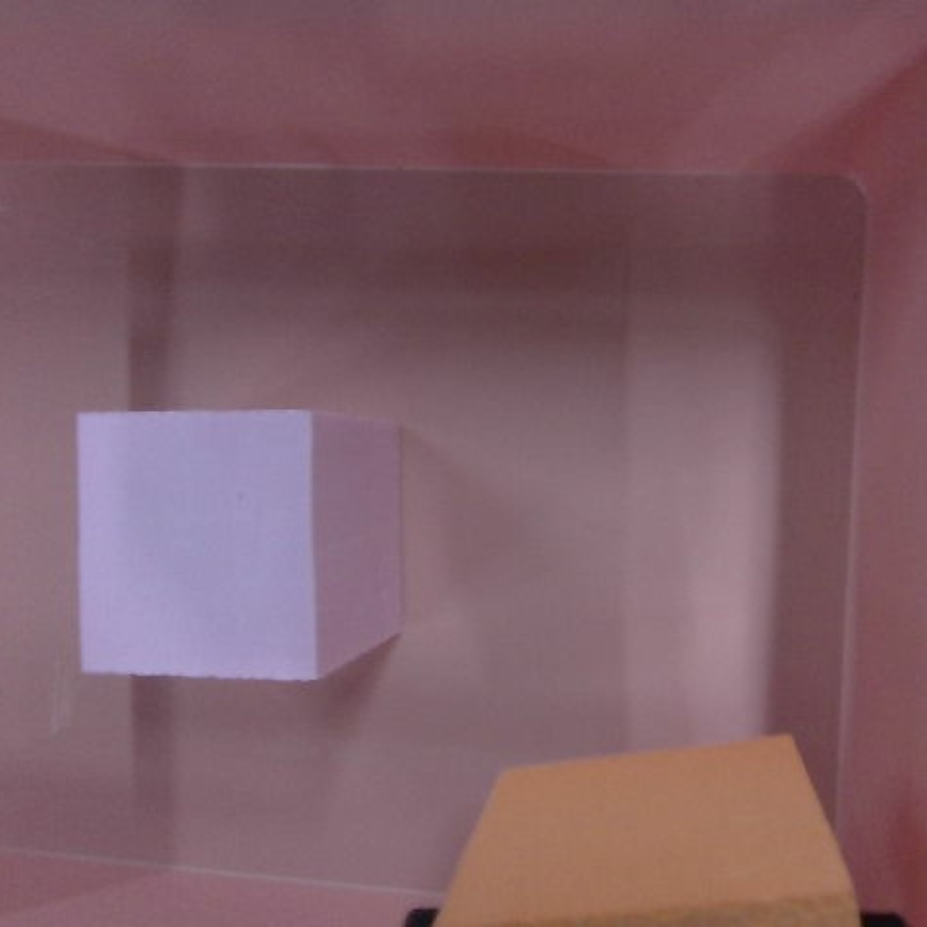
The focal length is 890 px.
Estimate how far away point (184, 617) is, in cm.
21.3
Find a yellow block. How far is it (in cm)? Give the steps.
Position in the image: (698, 835)
Edge pixels: (476, 831), (831, 831)
Size in pixels = 831 - 476 = 355 px
Physical size ~ 5.8 cm
Distance = focal length * physical size / size in pixels = 890 * 5.8 / 355 = 14.5 cm
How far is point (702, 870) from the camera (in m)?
0.130
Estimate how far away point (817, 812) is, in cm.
14.3
